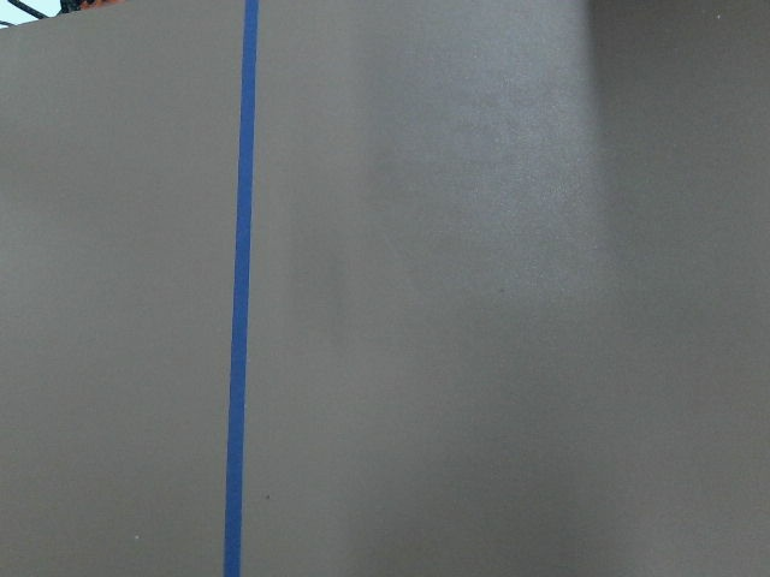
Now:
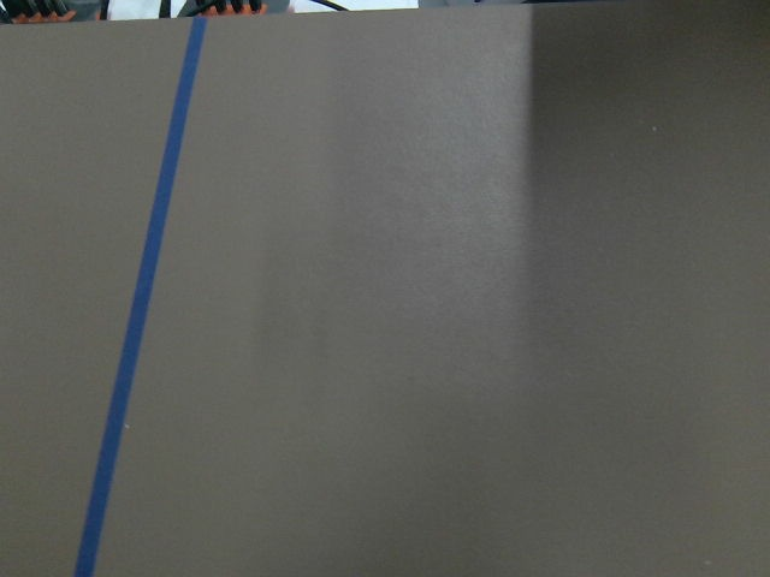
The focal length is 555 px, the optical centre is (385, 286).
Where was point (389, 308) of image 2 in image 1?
[470, 228]
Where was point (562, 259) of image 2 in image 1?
[636, 159]
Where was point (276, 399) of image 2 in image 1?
[375, 323]
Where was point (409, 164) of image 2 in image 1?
[473, 87]
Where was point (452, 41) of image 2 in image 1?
out of view
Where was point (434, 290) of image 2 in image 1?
[512, 205]
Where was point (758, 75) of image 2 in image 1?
out of view
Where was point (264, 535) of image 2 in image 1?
[381, 443]
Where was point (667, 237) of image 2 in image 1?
[741, 124]
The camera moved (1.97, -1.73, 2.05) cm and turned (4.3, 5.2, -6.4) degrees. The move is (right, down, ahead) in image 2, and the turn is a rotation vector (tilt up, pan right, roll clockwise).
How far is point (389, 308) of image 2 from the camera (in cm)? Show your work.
Match in image 1: (470, 228)
Lens distortion: small
Without the rotation = (470, 228) rotated by (-4.3, -5.2, 6.4) degrees = (422, 277)
Shift in x = 422 − 389 = 33 px
Pixels from centre = 422 − 385 = 37 px
Depth = (focal length × move right − pixels from centre × move ahead) ÷ shift = (555 × 1.97 − 37 × 2.05) ÷ 33 = (1093.35 − 75.85) ÷ 33 = 1017.5 ÷ 33 = 30.8 cm
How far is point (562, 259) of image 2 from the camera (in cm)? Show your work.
Match in image 1: (636, 159)
Lens distortion: small
Without the rotation = (636, 159) rotated by (-4.3, -5.2, 6.4) degrees = (585, 230)
Shift in y = 230 − 259 = -29 px
Pixels from centre = 230 − 286 = -56 px
Depth = (focal length × move down − pixels from centre × move ahead) ÷ shift = (555 × (-1.73) − (-56) × 2.05) ÷ (-29) = (-960.15 − (-114.8)) ÷ (-29) = -845.35 ÷ (-29) = 29.2 cm
